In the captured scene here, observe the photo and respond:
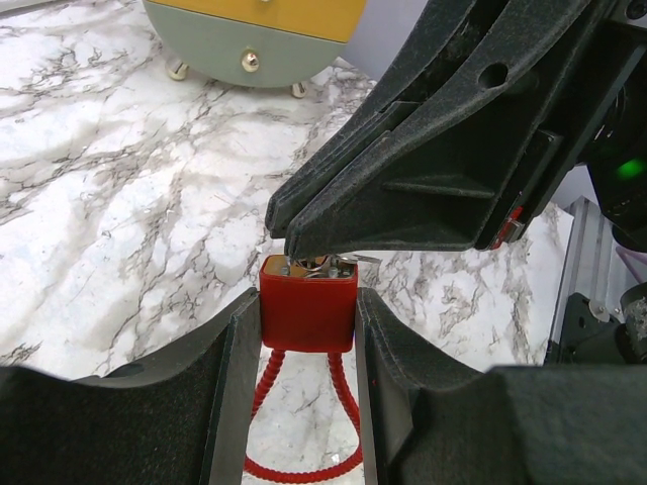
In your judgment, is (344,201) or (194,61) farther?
(194,61)

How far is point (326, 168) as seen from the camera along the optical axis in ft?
0.408

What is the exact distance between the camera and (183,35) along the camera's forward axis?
0.415 metres

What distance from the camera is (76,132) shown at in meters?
0.387

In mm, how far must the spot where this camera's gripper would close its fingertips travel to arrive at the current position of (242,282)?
221

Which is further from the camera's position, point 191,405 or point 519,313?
point 519,313

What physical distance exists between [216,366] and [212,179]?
13.97 inches

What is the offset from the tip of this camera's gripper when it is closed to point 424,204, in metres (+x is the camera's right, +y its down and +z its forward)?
(0.044, -0.035, 0.000)

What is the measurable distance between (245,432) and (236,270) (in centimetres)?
26.3

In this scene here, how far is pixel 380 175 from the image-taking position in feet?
0.412

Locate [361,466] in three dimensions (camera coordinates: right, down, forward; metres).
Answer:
(0.027, 0.170, 0.306)

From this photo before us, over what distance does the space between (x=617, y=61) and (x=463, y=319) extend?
0.325 m

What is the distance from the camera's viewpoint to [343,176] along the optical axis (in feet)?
0.397

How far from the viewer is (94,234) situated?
33.7 centimetres

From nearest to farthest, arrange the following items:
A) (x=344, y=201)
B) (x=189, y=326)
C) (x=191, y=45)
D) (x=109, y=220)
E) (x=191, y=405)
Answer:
1. (x=191, y=405)
2. (x=344, y=201)
3. (x=189, y=326)
4. (x=109, y=220)
5. (x=191, y=45)

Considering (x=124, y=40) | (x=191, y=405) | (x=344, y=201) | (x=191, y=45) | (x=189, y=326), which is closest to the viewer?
(x=191, y=405)

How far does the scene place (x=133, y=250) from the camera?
0.341 metres

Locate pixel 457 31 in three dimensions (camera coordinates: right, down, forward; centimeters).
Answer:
(4.3, -7.1, 12.9)

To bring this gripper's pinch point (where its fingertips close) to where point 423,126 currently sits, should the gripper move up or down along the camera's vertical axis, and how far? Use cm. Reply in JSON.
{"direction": "up", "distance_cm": 5.5}

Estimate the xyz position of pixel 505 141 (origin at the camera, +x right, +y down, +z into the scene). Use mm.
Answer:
(63, -37, 139)

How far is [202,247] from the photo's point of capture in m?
0.364

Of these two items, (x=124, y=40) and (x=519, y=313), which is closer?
(x=519, y=313)

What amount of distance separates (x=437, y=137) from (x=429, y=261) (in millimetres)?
329

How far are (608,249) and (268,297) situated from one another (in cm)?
60.9

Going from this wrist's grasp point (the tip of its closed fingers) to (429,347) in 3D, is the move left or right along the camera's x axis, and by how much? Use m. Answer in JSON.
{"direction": "right", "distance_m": 0.030}

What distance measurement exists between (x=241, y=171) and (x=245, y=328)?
345 mm

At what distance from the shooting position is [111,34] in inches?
18.93
